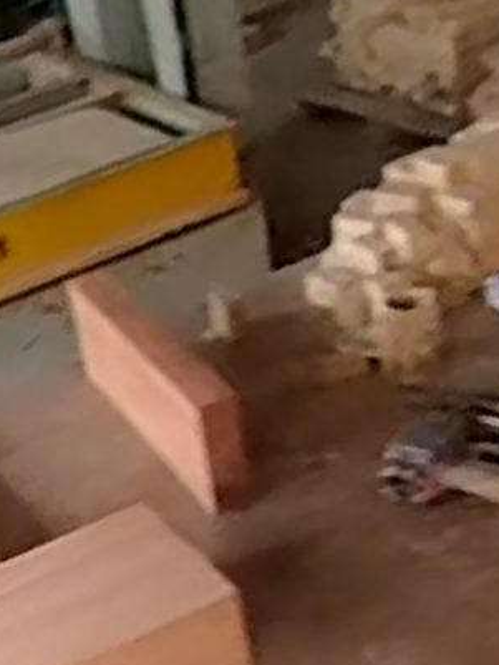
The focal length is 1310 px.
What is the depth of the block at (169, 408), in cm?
137.7
